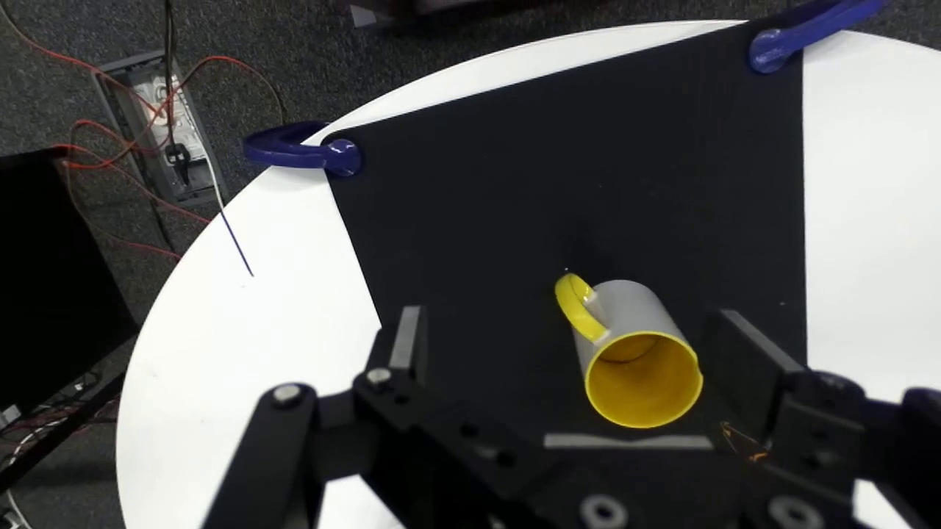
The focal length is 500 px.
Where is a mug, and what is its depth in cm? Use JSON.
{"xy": [638, 362], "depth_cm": 43.9}
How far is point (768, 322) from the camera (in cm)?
44.3
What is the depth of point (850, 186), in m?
0.395
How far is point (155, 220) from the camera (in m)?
1.289
